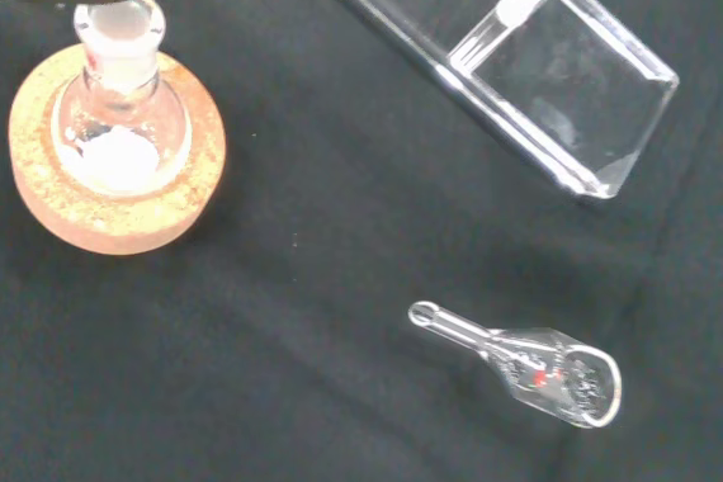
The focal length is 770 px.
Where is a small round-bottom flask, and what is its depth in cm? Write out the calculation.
Position in the image: (121, 121)
Endpoints: (53, 110), (173, 89)
Apparent span = √((173 - 53)² + (110 - 89)²) = 122 px
True span ≈ 4.4 cm
Distance from the camera = focal length · true span / apparent span = 770 · 4.4 / 122 = 27.8 cm
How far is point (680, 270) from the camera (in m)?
0.41
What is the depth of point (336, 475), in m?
0.32
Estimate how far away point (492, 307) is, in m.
0.36
